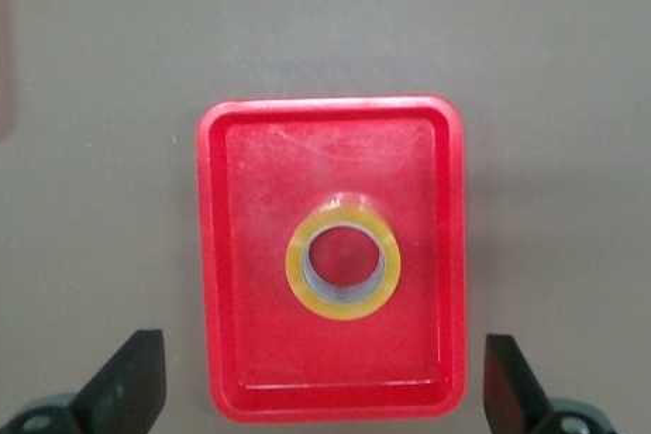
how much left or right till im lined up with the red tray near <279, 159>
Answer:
7.5 centimetres left to line up with the red tray near <279, 159>.
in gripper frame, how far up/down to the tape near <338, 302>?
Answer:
The up/down offset of the tape near <338, 302> from the tool axis, in gripper coordinates, is 13.4 centimetres down.
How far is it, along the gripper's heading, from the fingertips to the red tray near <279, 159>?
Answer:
40.9 centimetres.
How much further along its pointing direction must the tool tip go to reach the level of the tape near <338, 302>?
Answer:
The tape near <338, 302>: 36.0 centimetres.
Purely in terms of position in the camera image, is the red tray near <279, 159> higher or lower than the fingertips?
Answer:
The red tray near <279, 159> is higher in the camera image.
